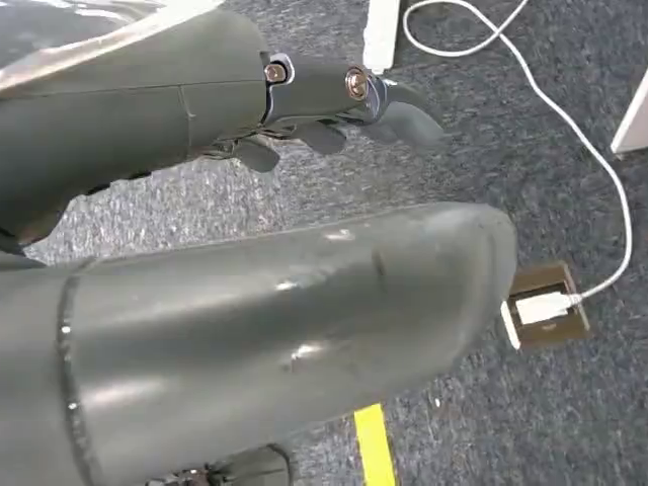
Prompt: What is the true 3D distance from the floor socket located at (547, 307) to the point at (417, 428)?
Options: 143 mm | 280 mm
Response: 280 mm

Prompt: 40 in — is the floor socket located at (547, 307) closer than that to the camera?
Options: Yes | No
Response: Yes

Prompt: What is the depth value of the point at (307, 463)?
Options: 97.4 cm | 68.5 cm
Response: 68.5 cm

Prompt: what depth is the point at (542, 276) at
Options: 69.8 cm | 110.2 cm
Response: 69.8 cm

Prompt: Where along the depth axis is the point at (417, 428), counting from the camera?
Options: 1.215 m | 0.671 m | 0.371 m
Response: 0.671 m

